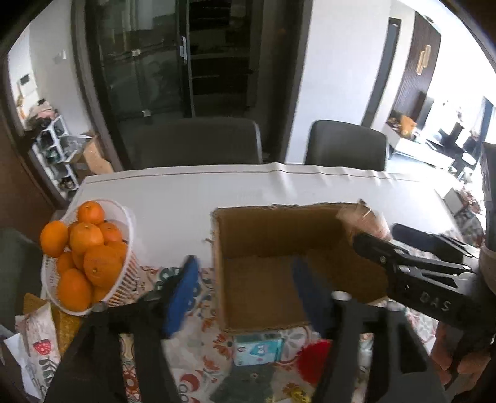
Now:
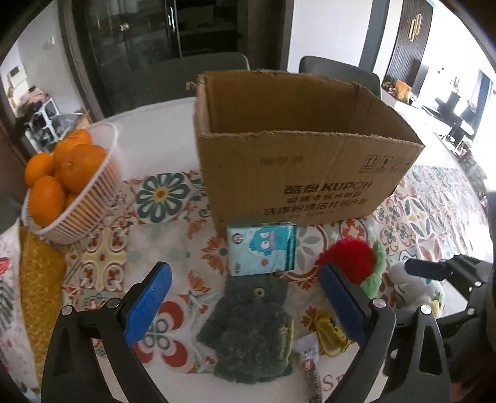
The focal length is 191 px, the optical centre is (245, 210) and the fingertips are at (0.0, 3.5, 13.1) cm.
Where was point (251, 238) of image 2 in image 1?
[251, 349]
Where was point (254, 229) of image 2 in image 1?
[254, 344]
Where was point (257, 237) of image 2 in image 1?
[255, 348]
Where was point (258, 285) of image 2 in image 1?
[254, 371]
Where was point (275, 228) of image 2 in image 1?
[269, 342]
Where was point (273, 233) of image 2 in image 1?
[267, 345]
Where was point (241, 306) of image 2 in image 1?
[241, 383]
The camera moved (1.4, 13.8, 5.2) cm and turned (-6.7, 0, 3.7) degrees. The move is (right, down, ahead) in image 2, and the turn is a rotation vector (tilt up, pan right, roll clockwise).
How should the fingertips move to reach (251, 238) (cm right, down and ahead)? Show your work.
In image 1: (251, 349)
Lens distortion: too large to triangulate
Depth by eye: about 18.6 cm
Right of the camera = (x - centre x) * depth / focal length = (251 - 245) * 18.6 / 191 = 0.6 cm
Down from the camera = (y - centre y) * depth / focal length = (238 - 210) * 18.6 / 191 = 2.7 cm
Offset = (right, down, depth) - fingertips = (0.6, 2.7, 18.6) - (0.0, 3.5, 13.1) = (0.6, -0.8, 5.5) cm
Between the fingers? no
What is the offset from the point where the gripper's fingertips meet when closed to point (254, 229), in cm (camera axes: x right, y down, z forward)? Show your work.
In image 1: (254, 344)
Lens distortion: too large to triangulate
Depth by eye: about 18.5 cm
Right of the camera = (x - centre x) * depth / focal length = (254 - 245) * 18.5 / 191 = 0.9 cm
Down from the camera = (y - centre y) * depth / focal length = (229 - 210) * 18.5 / 191 = 1.8 cm
Offset = (right, down, depth) - fingertips = (0.9, 1.8, 18.5) - (0.0, 3.5, 13.1) = (0.9, -1.7, 5.4) cm
Between the fingers? no
